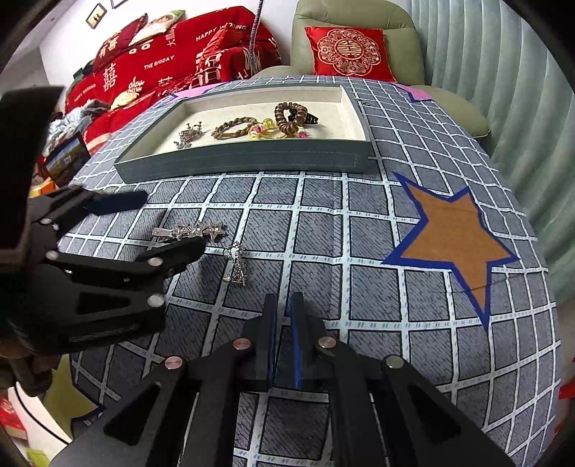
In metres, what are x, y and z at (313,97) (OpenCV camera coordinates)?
(0.054, -0.246, 0.305)

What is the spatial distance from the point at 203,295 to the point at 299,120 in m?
0.198

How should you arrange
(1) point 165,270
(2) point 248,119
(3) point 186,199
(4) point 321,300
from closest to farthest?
1. (1) point 165,270
2. (4) point 321,300
3. (3) point 186,199
4. (2) point 248,119

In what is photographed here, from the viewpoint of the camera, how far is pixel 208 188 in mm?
199

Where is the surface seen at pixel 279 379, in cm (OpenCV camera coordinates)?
(-0.1, 7.3, 10.6)

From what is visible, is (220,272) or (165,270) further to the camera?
(220,272)

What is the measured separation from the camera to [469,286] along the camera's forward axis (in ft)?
0.392

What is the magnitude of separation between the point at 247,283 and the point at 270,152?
0.118m

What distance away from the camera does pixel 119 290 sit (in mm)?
80

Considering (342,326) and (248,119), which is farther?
(248,119)

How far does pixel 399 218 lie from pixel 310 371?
142 mm

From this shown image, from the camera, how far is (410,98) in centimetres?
35.0

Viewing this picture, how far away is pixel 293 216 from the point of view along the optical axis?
0.553 ft

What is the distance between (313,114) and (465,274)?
27.6cm

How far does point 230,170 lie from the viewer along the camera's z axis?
20.9cm

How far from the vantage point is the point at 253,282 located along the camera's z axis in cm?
14.2

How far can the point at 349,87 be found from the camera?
37.2 cm

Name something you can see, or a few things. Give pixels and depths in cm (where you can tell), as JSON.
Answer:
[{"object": "red-covered sofa", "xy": [173, 58]}, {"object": "silver star hair clip", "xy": [191, 231]}, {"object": "grey tray", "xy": [248, 162], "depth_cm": 19.7}, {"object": "small silver charm", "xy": [235, 266], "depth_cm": 15.0}, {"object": "red cushion", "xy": [350, 52]}]
